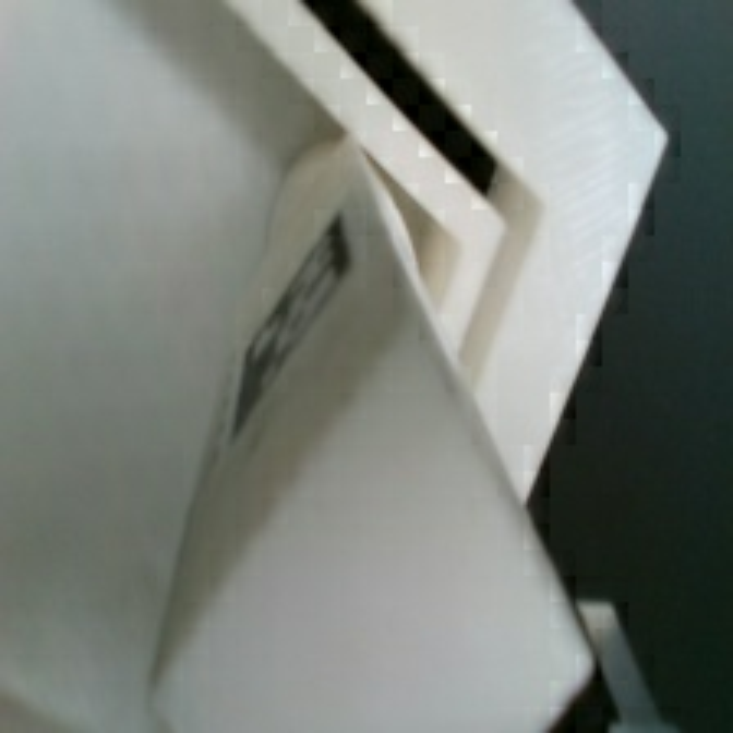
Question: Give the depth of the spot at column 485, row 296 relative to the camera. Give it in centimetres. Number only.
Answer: 11.6

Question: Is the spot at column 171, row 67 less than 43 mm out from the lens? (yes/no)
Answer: No

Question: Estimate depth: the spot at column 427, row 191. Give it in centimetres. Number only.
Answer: 10.6

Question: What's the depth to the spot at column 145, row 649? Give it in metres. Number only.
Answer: 0.135

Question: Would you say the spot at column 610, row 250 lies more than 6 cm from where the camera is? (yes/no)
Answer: Yes

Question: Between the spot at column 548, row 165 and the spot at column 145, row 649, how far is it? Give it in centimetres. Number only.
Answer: 11.8

